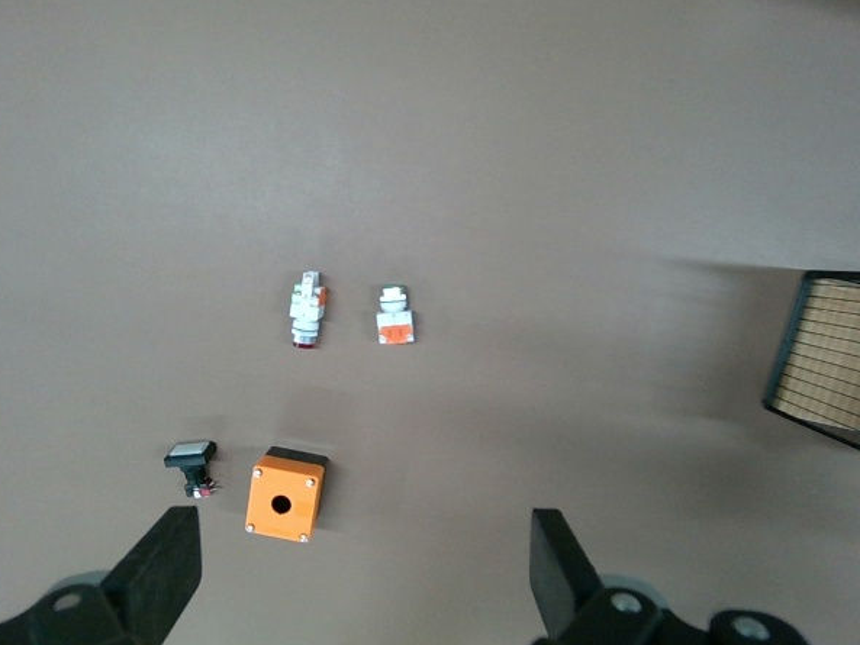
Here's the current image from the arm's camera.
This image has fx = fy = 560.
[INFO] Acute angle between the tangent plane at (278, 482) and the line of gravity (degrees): 88
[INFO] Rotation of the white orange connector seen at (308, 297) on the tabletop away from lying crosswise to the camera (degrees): 88
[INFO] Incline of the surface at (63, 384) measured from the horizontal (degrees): 0
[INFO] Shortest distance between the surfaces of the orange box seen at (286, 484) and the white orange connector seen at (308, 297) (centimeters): 12
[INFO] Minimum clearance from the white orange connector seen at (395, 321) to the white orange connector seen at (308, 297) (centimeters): 6
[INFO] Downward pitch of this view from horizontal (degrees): 83
